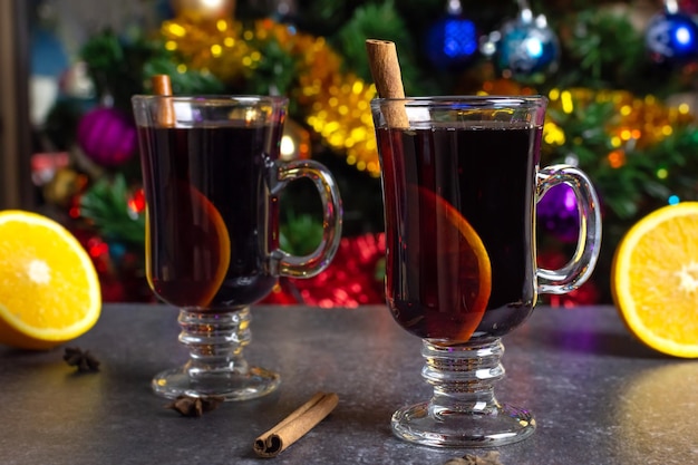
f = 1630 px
Prompt: From the image, estimate how long the glass mug of mulled wine located at (468, 250) really is. In cm, please. Round it. Reply in plain English.
Response: Maybe 15 centimetres.

Prompt: Give me the direct distance from the purple christmas ornament located at (107, 136) to the star anise pod located at (194, 405). In cm, please. Round it. Reply in plain English.
Response: About 65 centimetres apart.

Prompt: Before the grasp: does the glass mug of mulled wine located at (468, 250) fit within a 4 centimetres grip aperture?
Response: No

